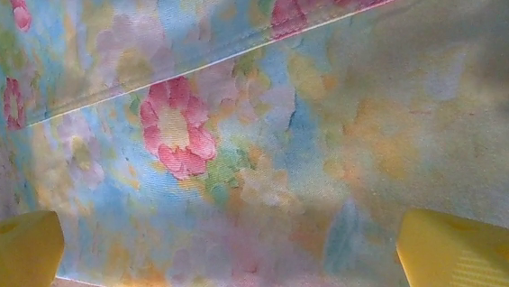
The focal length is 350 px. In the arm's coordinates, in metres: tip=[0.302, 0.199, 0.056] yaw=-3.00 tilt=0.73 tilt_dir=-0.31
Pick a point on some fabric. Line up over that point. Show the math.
Fabric: pixel (229, 152)
Spot straight below the gripper: (306, 176)
Gap right in the picture ~ -0.036 m
Gap up in the picture ~ 0.002 m
Picture right, in the arm's axes = (cos(yaw), sin(yaw)) = (cos(-3.00), sin(-3.00)) = (-0.990, -0.141)
Picture up, in the arm's axes = (-sin(yaw), cos(yaw)) = (0.141, -0.990)
Move = gap right * picture right + gap up * picture up = -0.036 * (-0.990, -0.141) + 0.002 * (0.141, -0.990) = (0.036, 0.003) m
Goal = tip + move = (0.302, 0.199) + (0.036, 0.003) = (0.338, 0.202) m
Distance to move = sqrt(0.036**2 + 0.003**2) = 0.036 m
Lined up before moving (within 0.02 m)? 0.036 >= 0.02, so no
